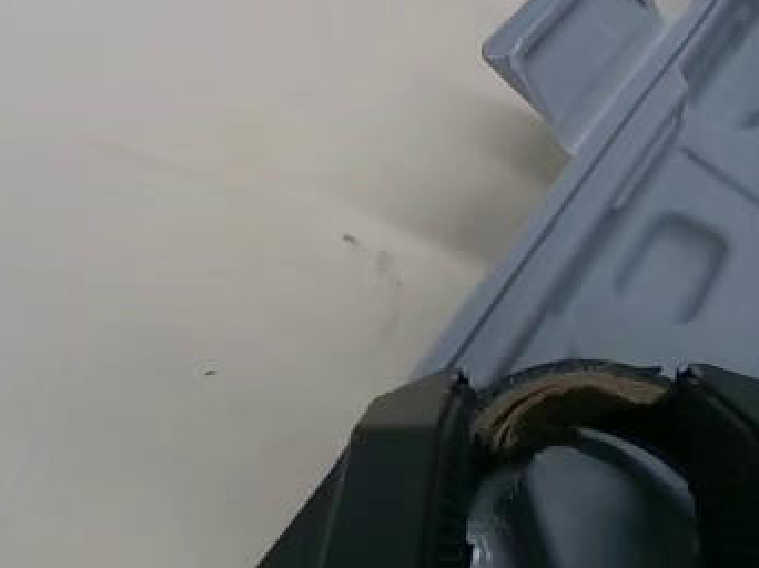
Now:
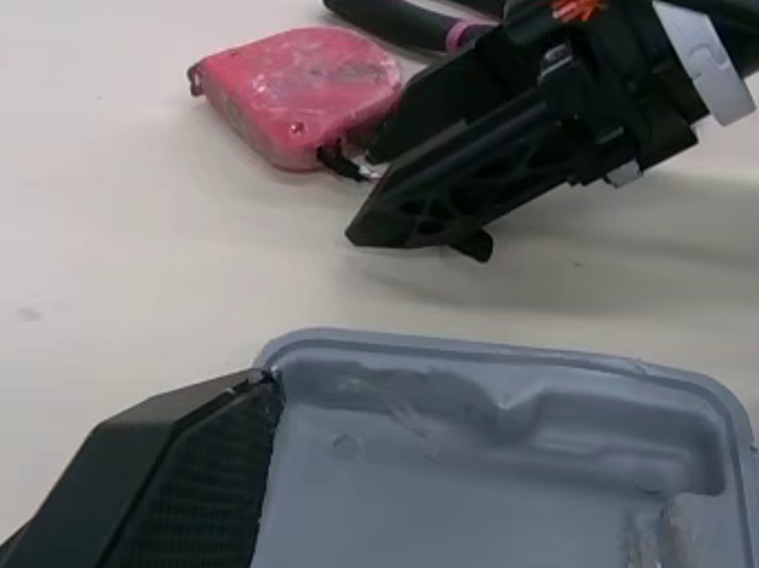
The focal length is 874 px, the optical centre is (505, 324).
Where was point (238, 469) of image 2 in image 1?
on the gripper
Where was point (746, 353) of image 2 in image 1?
out of view
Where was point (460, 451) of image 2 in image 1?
out of view
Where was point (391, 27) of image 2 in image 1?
out of view
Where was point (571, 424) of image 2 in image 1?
out of view
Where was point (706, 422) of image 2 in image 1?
out of view
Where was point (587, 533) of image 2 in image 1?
out of view
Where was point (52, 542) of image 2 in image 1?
on the gripper
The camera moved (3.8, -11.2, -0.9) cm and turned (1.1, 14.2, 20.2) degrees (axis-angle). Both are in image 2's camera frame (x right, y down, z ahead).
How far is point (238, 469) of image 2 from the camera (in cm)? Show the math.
In image 1: it moves with the camera, so can't triangulate
Depth by eye ≈ 8.7 cm
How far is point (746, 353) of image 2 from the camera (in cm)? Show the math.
In image 1: out of view, so can't triangulate
Depth by eye ≈ 25.7 cm
